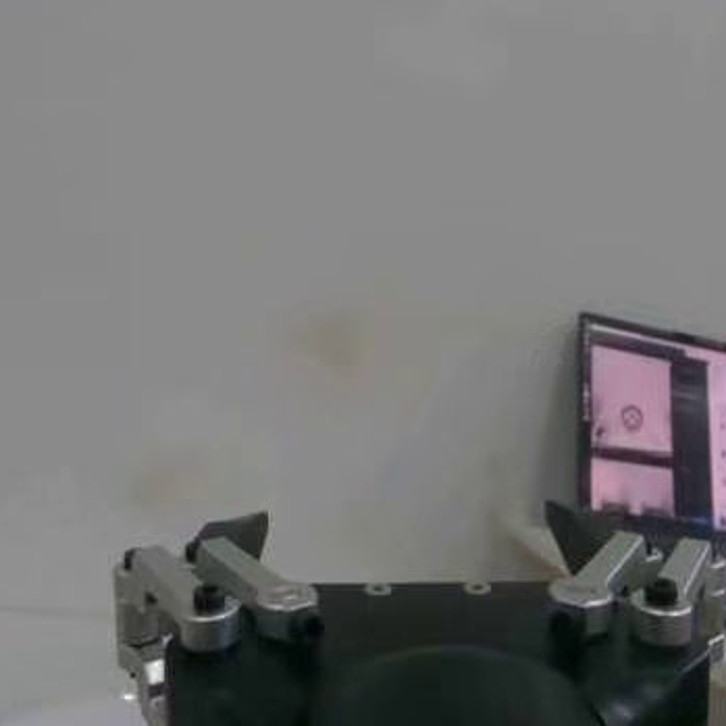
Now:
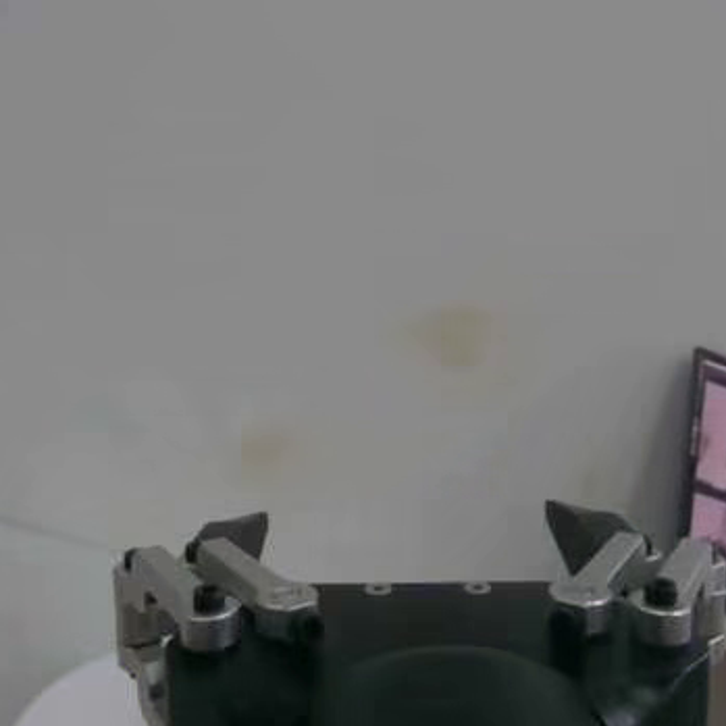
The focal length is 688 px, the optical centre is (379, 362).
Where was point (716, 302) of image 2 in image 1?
[595, 266]
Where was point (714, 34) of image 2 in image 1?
out of view
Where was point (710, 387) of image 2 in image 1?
[598, 351]
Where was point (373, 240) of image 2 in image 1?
[237, 254]
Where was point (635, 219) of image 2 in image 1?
[502, 195]
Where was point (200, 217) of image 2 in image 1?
[52, 256]
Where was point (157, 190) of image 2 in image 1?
[2, 234]
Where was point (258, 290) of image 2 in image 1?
[125, 322]
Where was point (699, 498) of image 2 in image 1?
[597, 462]
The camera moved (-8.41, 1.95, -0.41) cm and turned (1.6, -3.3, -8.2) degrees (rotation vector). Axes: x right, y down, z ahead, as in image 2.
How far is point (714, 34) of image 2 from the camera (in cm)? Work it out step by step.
Match in image 1: out of view, so can't triangulate
Estimated depth: about 80.6 cm
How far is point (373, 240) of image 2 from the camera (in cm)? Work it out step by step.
Match in image 1: (237, 254)
Lens distortion: small
With the camera's turn undone = (237, 254) rotated by (-1.6, 3.3, 8.2) degrees = (293, 258)
Disparity in x = 293 - 373 = -80 px
Pixels from centre = 293 - 379 = -86 px
Depth = (focal length * move right - pixels from centre * move ahead) / disparity = (688 * (-8.41) - (-86) * (-0.41)) / (-80) = (-5786.08 - 35.26) / (-80) = -5821.34 / (-80) = 72.8 cm
